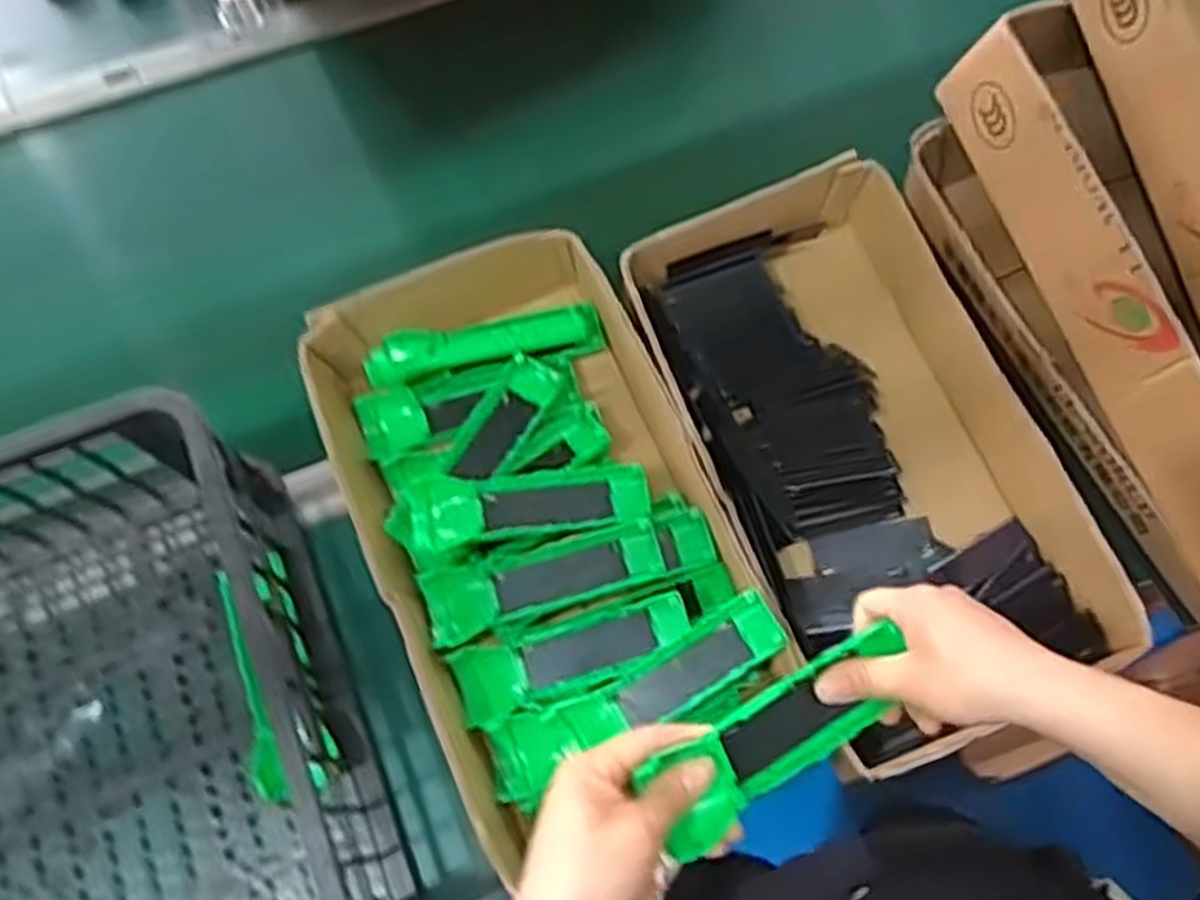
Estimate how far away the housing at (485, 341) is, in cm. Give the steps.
Opposite edges: (364, 365), (601, 325)
True size ≈ 18.4 cm
Size in the image = sqrt((601 - 364)^2 + (365 - 325)^2) = 240 px
Focal length ≈ 930 px
Depth = focal length * true size / size in the image = 930 * 18.4 / 240 = 71.3 cm
